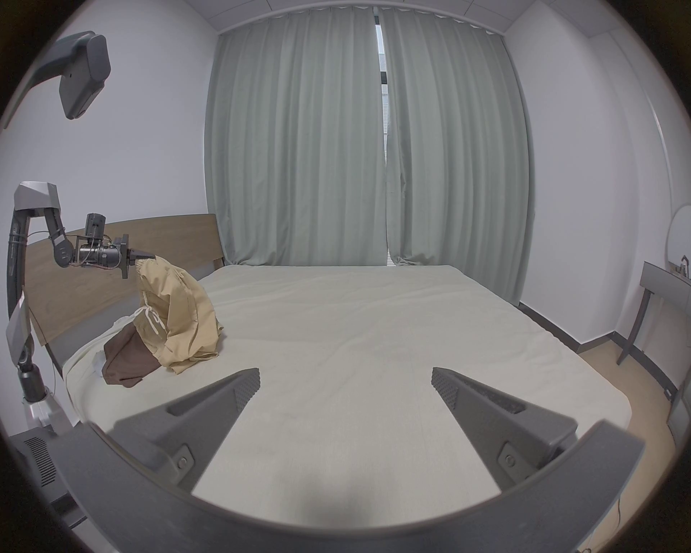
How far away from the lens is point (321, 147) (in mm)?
1190

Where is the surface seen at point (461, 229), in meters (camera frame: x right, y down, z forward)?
(0.929, -0.383, 1.320)

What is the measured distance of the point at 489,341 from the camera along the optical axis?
498mm

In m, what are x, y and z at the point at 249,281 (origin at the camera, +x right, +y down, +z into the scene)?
(-0.615, 0.027, 1.124)

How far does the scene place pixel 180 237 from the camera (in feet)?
3.372

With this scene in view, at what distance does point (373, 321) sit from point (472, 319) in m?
0.399

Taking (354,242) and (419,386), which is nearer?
(419,386)

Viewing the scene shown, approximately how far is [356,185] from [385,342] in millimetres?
1148

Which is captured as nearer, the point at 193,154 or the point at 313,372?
the point at 313,372

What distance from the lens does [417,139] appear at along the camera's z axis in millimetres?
1100

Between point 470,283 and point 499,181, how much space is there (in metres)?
0.922

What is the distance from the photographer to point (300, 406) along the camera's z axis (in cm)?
34.4

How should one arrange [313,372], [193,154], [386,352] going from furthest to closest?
1. [193,154]
2. [386,352]
3. [313,372]

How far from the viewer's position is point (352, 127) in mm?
1145

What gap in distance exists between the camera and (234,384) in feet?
0.235

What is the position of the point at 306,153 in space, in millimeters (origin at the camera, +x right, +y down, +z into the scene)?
(-292, -929, 1229)

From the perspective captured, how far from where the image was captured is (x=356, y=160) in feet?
4.036

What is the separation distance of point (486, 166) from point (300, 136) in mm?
1450

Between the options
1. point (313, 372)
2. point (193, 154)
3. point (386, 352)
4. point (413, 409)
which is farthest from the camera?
point (193, 154)

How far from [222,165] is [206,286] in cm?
104.7

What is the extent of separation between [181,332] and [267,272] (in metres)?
0.868

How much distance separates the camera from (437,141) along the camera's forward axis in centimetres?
109.4
